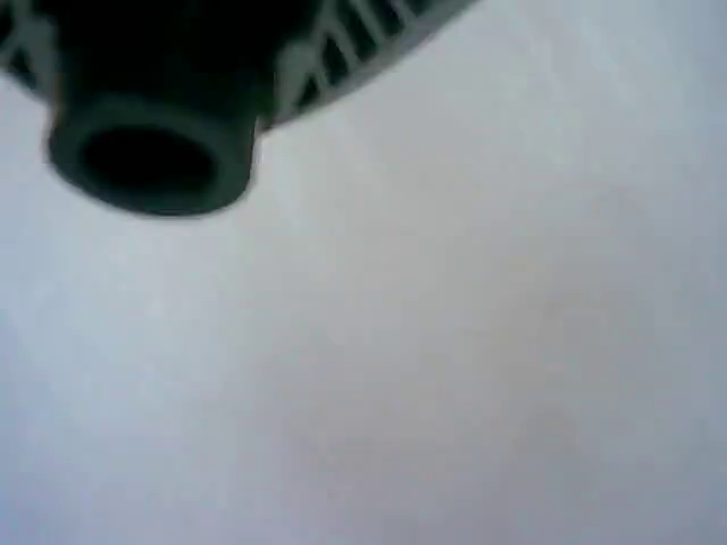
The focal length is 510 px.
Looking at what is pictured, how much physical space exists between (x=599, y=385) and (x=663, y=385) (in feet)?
0.080

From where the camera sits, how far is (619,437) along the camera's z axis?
216 mm

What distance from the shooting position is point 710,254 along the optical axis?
0.636ft

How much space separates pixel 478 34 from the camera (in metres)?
0.195

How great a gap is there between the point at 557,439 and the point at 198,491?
18.3 centimetres

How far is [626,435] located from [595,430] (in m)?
0.012

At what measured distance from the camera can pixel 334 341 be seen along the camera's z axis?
0.235 m

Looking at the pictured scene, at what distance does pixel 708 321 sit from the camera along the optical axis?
19.9 cm

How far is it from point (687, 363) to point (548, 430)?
0.202 feet

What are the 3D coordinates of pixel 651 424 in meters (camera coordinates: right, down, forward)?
(0.113, 0.062, 0.212)

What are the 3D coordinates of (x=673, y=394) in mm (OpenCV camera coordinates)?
(120, 49, 208)

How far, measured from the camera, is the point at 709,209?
0.626ft

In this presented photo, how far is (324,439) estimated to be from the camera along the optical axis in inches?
9.72

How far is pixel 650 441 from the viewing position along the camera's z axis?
0.213 meters

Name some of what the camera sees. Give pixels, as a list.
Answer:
- black sleeve (155, 154)
